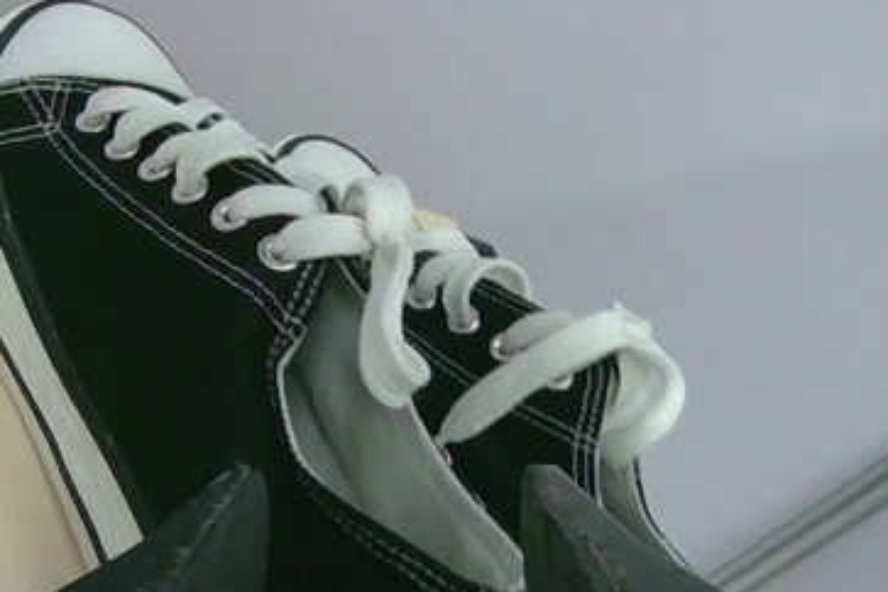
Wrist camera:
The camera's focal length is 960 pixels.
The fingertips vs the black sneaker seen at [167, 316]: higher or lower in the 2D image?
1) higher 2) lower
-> 2
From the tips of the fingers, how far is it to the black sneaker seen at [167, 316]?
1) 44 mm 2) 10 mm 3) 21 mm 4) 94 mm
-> 4
